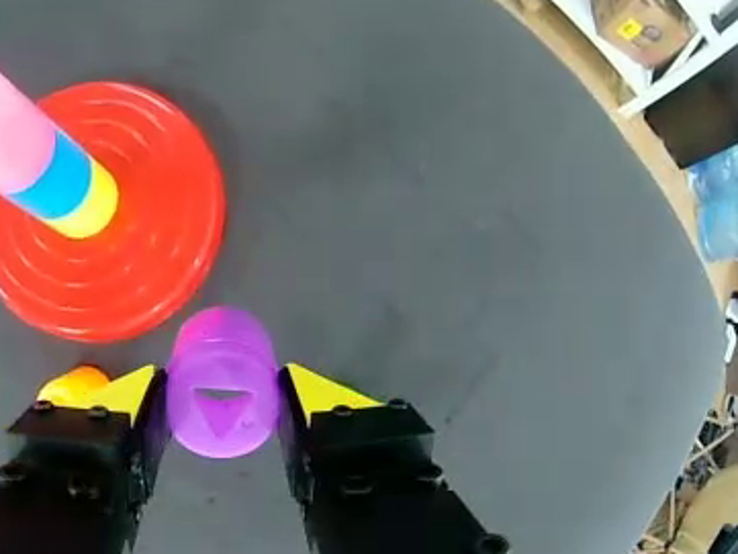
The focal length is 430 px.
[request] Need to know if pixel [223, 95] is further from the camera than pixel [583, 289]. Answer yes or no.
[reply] no
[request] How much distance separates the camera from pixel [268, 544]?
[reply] approximately 10.0 inches
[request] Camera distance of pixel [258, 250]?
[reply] approximately 10.4 inches
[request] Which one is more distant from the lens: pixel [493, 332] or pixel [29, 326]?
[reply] pixel [493, 332]
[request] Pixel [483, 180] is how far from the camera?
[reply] approximately 12.4 inches
